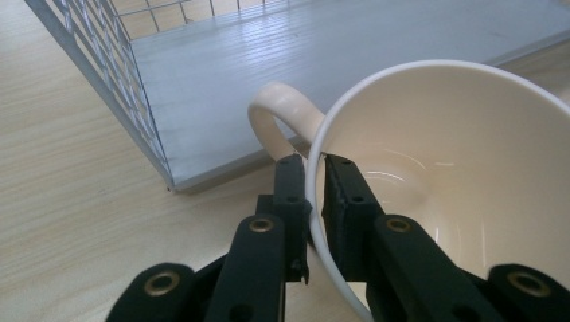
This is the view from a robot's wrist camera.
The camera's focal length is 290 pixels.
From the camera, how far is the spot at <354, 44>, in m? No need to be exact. 0.25 meters.
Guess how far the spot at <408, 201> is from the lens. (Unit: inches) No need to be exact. 7 inches.
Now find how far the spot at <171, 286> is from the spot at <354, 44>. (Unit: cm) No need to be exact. 24 centimeters.
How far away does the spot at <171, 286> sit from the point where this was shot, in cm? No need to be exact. 6 centimeters.
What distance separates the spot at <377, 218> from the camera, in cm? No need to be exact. 8 centimeters.
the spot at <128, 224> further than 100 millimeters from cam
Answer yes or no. Yes.
